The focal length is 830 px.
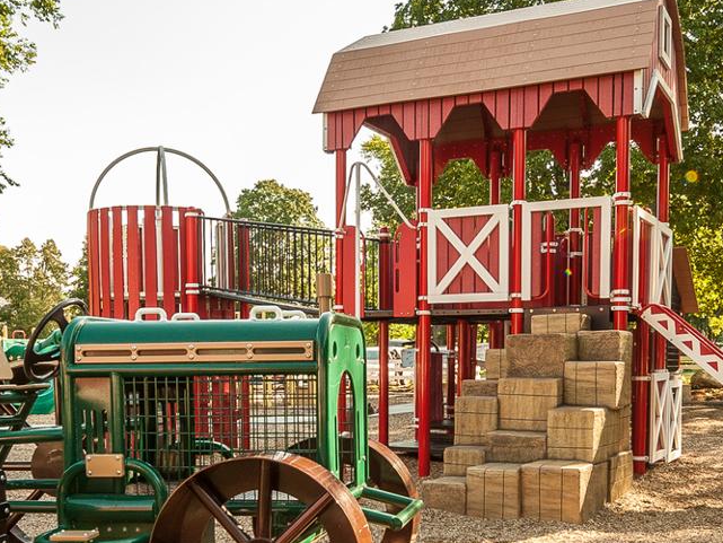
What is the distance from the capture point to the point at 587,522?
724 centimetres

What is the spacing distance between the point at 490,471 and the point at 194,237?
15.6 feet

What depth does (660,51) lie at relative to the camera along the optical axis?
9.70 meters

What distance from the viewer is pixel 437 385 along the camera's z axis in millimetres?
12543

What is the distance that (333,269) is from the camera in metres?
11.6

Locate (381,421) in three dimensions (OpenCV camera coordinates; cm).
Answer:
(31, 188, 1017)

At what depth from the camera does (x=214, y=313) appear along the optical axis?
10781 millimetres

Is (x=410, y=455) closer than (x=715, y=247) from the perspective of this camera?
Yes

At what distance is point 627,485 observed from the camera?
8.47m

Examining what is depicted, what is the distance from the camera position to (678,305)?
39.2 feet

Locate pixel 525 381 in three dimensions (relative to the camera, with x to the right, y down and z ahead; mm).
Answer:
(1679, 1113, 8127)

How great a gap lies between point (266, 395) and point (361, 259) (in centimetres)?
546

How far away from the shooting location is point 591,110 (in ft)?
37.7

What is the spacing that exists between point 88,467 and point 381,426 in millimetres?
6053

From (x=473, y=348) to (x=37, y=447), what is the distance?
22.8ft

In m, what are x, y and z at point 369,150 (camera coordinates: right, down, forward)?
(0.47, -4.09, 29.08)

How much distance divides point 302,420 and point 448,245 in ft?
17.7

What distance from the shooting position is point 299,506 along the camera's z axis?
4610mm

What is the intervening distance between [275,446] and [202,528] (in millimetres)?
824
